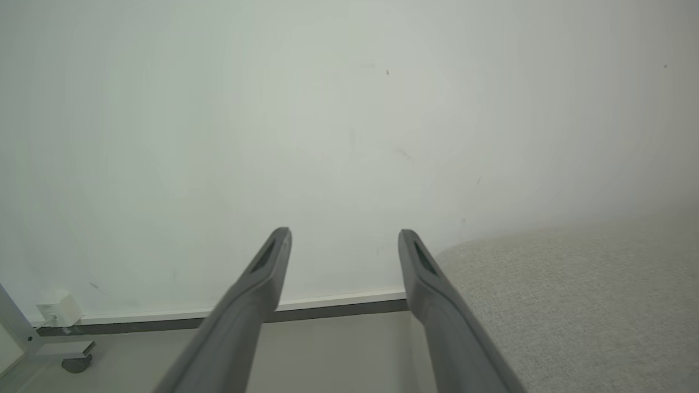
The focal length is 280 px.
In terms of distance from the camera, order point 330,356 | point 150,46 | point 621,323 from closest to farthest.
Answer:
point 621,323
point 150,46
point 330,356

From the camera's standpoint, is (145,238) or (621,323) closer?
(621,323)

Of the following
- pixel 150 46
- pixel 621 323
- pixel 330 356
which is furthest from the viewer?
pixel 330 356

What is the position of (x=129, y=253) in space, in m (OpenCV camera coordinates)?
(-0.588, 0.150, 0.694)

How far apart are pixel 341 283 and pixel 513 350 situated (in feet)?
1.704

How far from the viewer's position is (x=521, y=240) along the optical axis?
36.8 cm

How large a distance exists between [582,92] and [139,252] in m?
1.091

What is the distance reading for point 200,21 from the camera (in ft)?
1.711

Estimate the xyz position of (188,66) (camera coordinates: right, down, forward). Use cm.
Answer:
(-32.0, -25.8, 54.7)

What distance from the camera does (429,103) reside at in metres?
0.558

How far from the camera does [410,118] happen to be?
1.864 ft

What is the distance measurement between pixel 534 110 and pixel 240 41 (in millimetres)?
592

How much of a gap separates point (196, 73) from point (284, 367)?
2.226ft

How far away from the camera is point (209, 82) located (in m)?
0.556

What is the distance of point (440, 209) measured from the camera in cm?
63.4

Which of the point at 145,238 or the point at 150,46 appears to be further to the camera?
the point at 145,238

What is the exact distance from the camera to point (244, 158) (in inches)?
23.86

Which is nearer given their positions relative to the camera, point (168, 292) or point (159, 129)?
point (159, 129)

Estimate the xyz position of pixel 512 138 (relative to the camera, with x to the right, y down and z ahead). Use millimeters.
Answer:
(340, -121, 573)

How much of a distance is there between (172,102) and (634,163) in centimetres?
100.2

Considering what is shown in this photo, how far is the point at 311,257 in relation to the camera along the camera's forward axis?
0.686 meters

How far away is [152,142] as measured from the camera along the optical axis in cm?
59.8

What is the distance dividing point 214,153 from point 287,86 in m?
0.221
